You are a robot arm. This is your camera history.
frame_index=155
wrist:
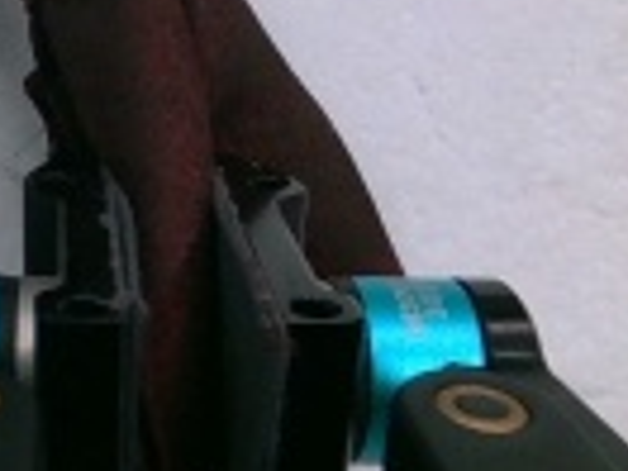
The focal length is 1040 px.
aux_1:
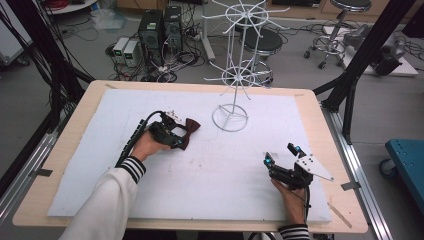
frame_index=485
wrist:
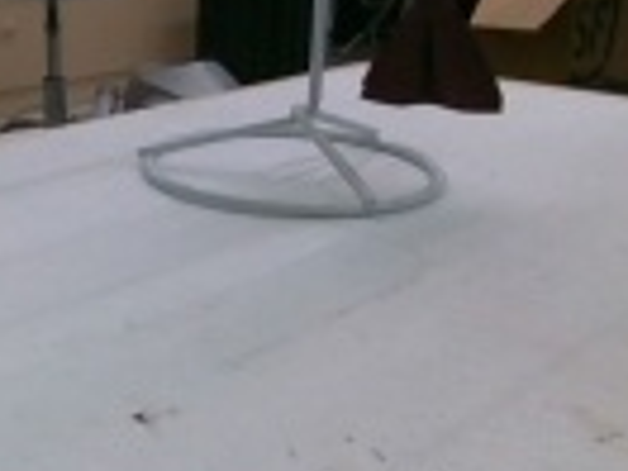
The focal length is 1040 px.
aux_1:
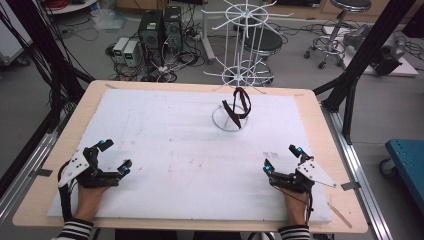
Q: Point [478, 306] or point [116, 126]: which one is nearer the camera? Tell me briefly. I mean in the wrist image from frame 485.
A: In the depth comparison of point [478, 306] and point [116, 126], the closer one is point [478, 306].
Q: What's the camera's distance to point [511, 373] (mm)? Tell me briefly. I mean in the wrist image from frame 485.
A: Point [511, 373] has a depth from the camera of 316 mm.
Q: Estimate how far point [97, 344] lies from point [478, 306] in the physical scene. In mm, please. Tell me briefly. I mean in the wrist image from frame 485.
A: The straight-line distance between point [478, 306] and point [97, 344] is 127 mm.
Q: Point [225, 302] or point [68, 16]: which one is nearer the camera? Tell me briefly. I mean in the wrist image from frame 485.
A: Between point [225, 302] and point [68, 16], the one more in the foreground is point [225, 302].
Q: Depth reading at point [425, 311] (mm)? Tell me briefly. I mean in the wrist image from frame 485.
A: Measured from the camera, point [425, 311] is 353 mm away.
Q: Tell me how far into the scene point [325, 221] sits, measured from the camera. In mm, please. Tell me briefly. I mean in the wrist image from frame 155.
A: Point [325, 221] sits 103 mm from the camera.
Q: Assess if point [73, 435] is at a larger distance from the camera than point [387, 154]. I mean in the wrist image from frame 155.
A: no
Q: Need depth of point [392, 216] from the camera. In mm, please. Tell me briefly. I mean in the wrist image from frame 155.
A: The camera is separated from point [392, 216] by 130 mm.
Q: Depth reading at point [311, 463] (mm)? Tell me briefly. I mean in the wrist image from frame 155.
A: The depth of point [311, 463] is 77 mm.
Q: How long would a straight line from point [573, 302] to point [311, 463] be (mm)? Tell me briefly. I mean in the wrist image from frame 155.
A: The real-world distance between point [573, 302] and point [311, 463] is approximately 65 mm.
